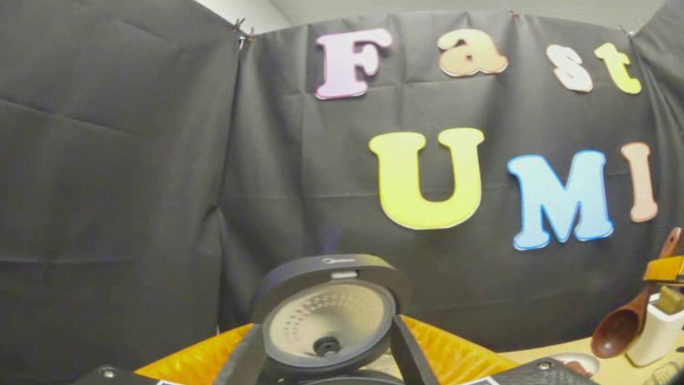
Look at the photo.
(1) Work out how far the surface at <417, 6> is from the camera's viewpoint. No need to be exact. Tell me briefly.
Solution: Around 2373 millimetres.
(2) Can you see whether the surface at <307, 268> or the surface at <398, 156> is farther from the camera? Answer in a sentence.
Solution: The surface at <398, 156> is farther.
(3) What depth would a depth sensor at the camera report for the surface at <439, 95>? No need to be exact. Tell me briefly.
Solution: Roughly 913 millimetres.
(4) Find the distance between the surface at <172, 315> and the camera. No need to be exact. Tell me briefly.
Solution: Roughly 722 millimetres.
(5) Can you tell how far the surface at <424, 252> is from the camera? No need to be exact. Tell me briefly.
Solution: Approximately 820 millimetres.
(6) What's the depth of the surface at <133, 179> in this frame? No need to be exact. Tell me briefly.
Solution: Maybe 691 millimetres.
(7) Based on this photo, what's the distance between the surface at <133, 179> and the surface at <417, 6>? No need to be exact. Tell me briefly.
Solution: approx 3085 millimetres
